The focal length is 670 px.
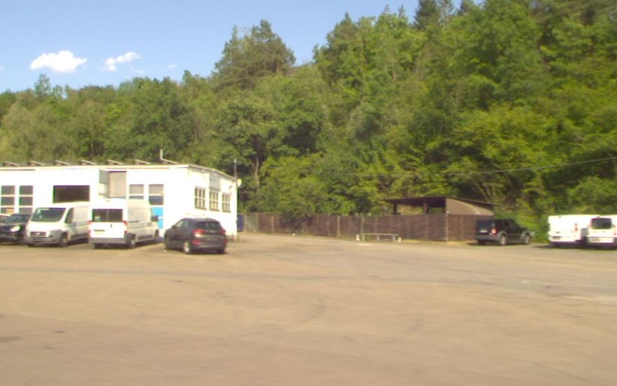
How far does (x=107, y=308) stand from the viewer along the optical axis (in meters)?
13.4

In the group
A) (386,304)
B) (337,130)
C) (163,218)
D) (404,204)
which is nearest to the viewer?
(386,304)

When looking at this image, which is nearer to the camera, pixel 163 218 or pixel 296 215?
pixel 163 218

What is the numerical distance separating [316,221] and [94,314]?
1900 inches

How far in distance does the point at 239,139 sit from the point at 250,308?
193 feet

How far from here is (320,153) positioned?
70271 mm

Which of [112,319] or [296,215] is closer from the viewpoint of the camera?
[112,319]

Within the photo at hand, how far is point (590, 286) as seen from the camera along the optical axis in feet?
71.0

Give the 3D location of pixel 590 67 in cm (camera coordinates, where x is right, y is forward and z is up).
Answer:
(2200, 5320, 939)

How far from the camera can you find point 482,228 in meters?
43.9

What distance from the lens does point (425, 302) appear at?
15.4 metres

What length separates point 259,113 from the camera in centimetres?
7243

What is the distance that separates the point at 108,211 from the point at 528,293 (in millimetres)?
21187

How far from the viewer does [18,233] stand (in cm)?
3409

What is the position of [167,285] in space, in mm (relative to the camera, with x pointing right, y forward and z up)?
(-3832, 17957, -2407)

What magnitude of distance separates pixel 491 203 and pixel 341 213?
13.6 metres

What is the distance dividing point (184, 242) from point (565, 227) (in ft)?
75.3

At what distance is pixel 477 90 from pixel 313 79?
17.3 metres

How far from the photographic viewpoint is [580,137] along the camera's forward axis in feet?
153

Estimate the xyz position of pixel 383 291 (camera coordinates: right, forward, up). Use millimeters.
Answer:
(1925, 17568, -2472)

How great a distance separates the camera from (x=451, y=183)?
61453 millimetres

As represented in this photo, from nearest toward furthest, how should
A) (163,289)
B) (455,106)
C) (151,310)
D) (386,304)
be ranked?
(151,310)
(386,304)
(163,289)
(455,106)

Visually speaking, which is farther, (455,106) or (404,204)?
(455,106)
